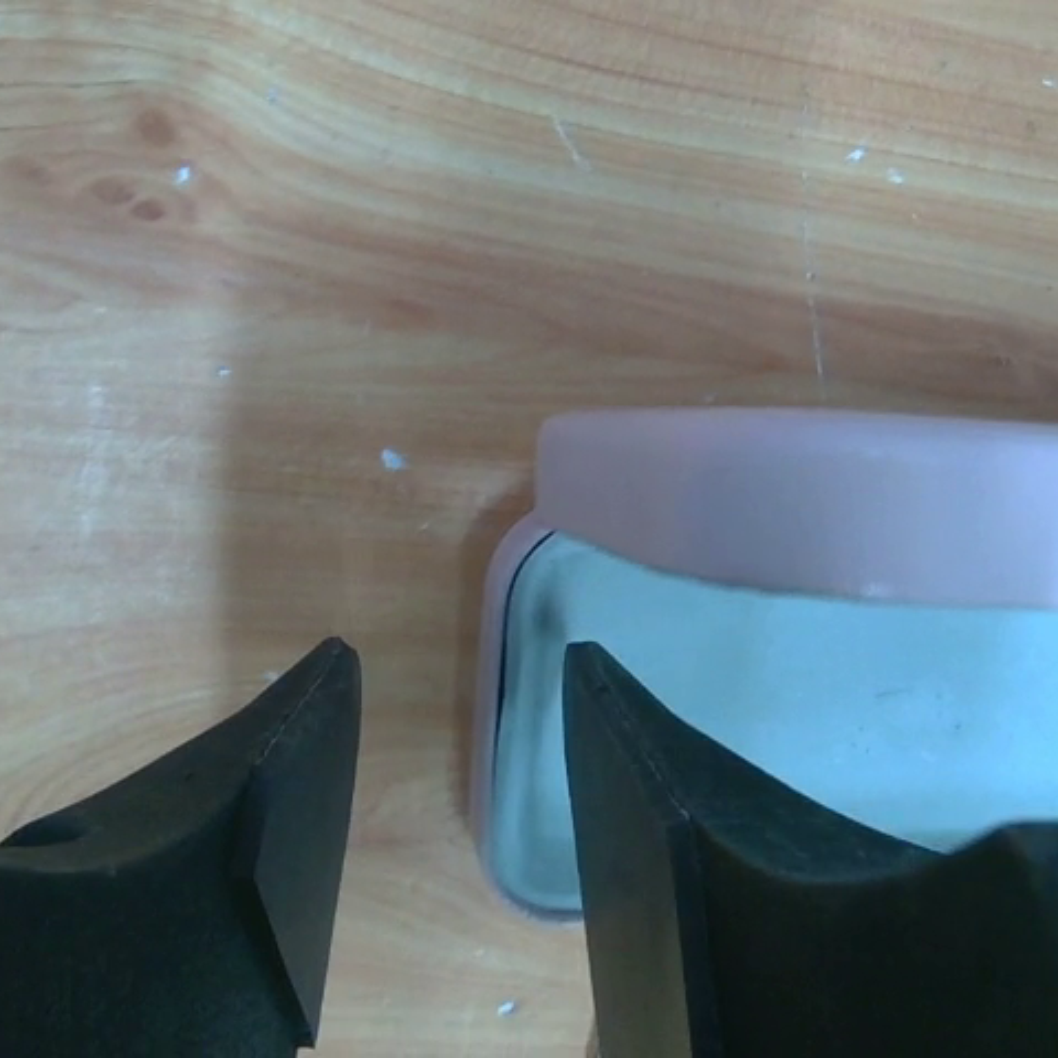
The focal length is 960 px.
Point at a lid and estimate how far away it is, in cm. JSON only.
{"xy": [948, 512], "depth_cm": 7.3}
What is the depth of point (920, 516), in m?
0.07
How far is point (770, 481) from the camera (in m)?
0.08
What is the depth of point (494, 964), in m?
0.17
